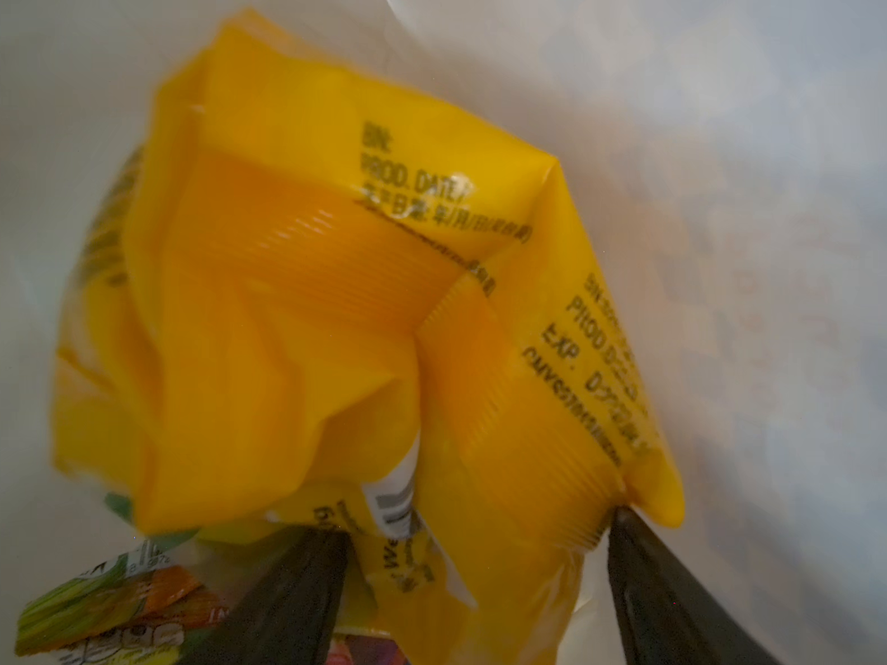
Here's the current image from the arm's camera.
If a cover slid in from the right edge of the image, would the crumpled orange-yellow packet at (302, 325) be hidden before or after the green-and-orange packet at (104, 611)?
Before.

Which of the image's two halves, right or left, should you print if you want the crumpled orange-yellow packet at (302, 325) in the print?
Left.

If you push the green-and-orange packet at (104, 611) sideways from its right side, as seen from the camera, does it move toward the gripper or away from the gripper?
Away from the gripper.

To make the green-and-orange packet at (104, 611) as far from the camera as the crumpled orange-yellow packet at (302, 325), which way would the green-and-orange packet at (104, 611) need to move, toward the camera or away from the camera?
Toward the camera.

